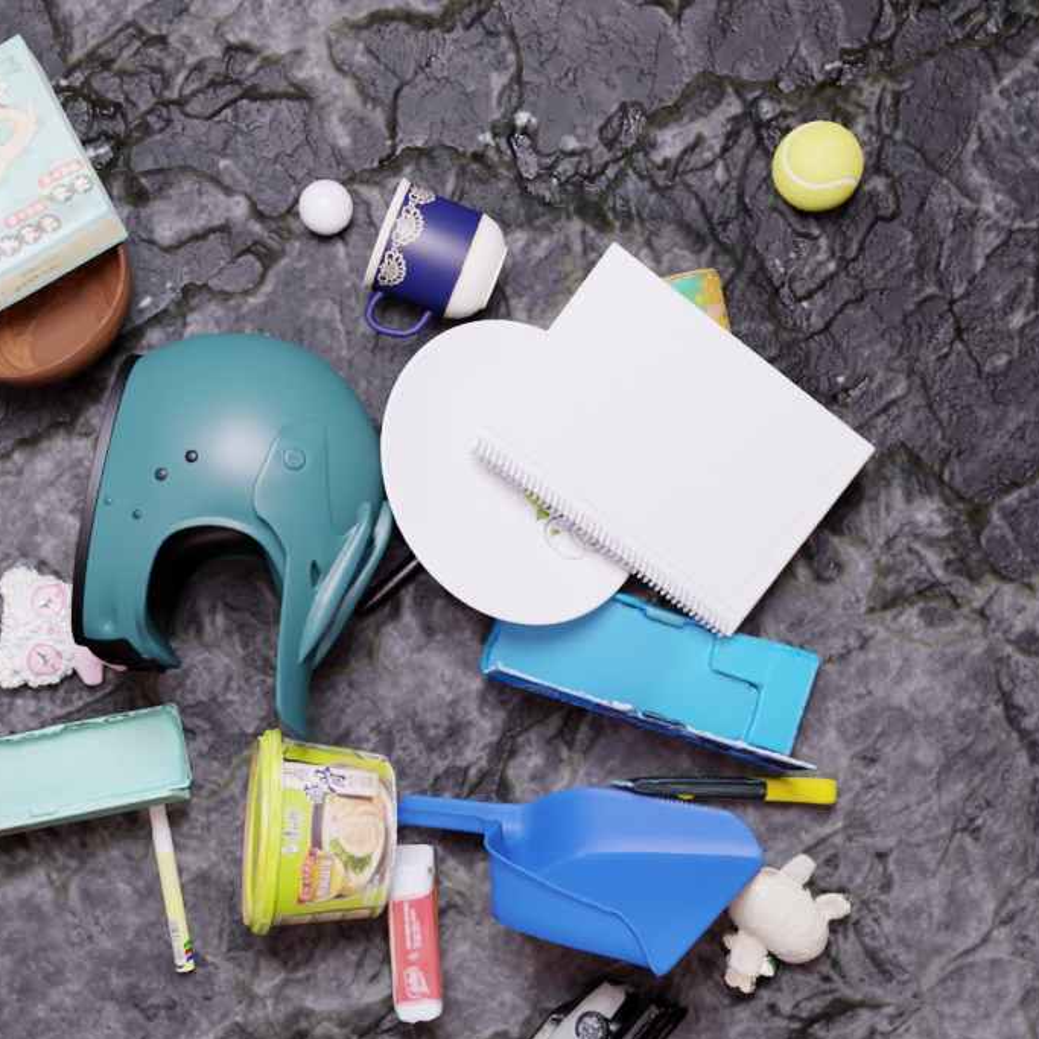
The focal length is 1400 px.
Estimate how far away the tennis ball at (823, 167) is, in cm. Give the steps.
Endpoints: (771, 166), (864, 166)
Actual span ≈ 7.0 cm
Apparent span = 864 - 771 = 93 px
Depth = focal length · actual span / apparent span = 1400 · 7.0 / 93 = 105.4 cm
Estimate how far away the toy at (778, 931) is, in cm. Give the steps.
Endpoints: (729, 986), (836, 892)
Actual span ≈ 10.8 cm
Apparent span = √((836 - 729)² + (986 - 892)²) = 142 px
Depth = focal length · actual span / apparent span = 1400 · 10.8 / 142 = 106.5 cm
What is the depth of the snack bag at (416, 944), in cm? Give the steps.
Endpoints: (408, 844), (420, 1022)
Actual span ≈ 13.3 cm
Apparent span = √((420 - 408)² + (1022 - 844)²) = 178 px
Depth = focal length · actual span / apparent span = 1400 · 13.3 / 178 = 104.6 cm
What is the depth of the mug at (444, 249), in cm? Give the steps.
Endpoints: (450, 199), (392, 337)
Actual span ≈ 11.1 cm
Apparent span = √((450 - 392)² + (337 - 199)²) = 150 px
Depth = focal length · actual span / apparent span = 1400 · 11.1 / 150 = 103.6 cm
